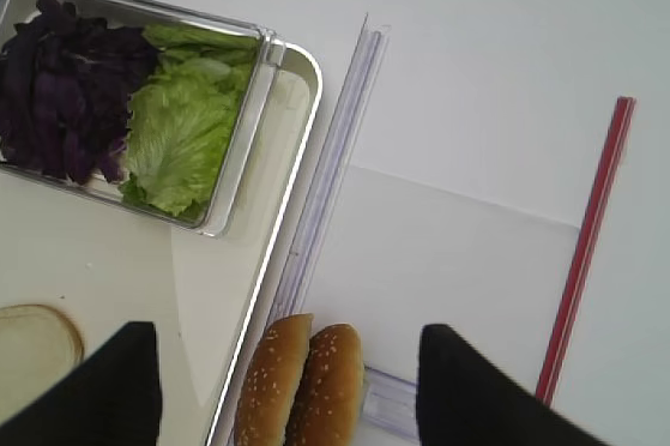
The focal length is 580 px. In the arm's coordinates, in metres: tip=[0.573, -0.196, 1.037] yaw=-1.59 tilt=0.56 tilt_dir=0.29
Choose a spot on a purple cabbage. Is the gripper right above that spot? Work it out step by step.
Purple cabbage: pixel (59, 86)
Where the gripper would land: (362, 320)
Gap right in the picture ~ -0.194 m
Gap up in the picture ~ 0.151 m
Picture right, in the arm's axes = (cos(yaw), sin(yaw)) = (cos(-1.59), sin(-1.59)) = (-0.019, -1.000)
Picture up, in the arm's axes = (-sin(yaw), cos(yaw)) = (1.000, -0.019)
Move = gap right * picture right + gap up * picture up = -0.194 * (-0.019, -1.000) + 0.151 * (1.000, -0.019) = (0.155, 0.191) m
New position = tip + move = (0.573, -0.196) + (0.155, 0.191) = (0.728, -0.005) m
Distance to move = sqrt(0.155**2 + 0.191**2) = 0.246 m
Lined up (within 0.02 m)? 0.246 >= 0.02, so no
